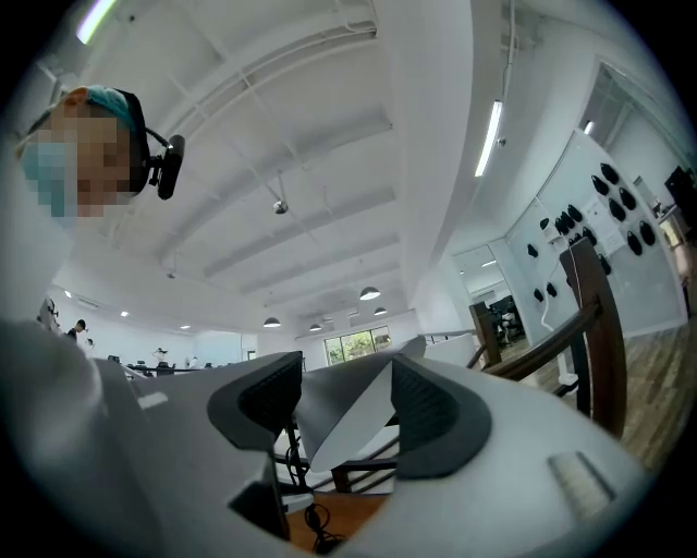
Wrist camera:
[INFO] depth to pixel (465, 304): 8.2 ft
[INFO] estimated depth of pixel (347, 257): 14.5 ft
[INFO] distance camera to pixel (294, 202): 9.1 ft
